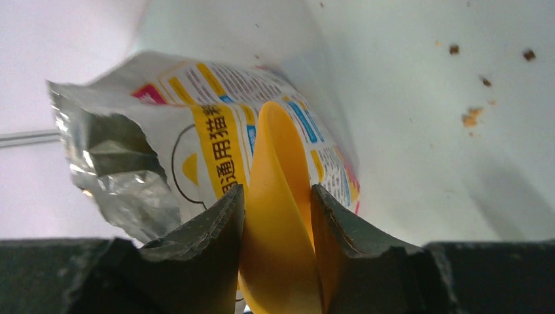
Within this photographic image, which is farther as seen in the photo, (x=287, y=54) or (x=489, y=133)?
(x=287, y=54)

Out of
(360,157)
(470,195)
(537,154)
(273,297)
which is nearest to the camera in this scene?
(273,297)

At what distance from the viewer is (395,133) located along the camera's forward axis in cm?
35.1

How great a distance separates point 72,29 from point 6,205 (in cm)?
50.2

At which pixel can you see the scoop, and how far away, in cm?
(277,223), 10.1 cm

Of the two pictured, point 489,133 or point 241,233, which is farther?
point 489,133

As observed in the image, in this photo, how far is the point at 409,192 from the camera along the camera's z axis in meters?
0.355

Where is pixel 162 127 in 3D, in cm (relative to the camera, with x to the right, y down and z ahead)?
(-7.8, -2.0, 18.6)

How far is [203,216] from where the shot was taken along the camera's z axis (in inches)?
3.90

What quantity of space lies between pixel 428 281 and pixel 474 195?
13.33 inches

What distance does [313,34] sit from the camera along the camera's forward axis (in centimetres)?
39.4

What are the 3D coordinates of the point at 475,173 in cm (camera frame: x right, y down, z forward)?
(21.5, 1.6, 30.6)

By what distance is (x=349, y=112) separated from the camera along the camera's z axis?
0.383 m

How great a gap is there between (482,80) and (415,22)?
96 mm

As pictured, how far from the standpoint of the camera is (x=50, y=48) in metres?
0.617

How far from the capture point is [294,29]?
0.412 meters

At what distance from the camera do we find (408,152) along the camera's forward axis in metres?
0.346

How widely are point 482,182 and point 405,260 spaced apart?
0.331 metres

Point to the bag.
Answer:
(197, 131)
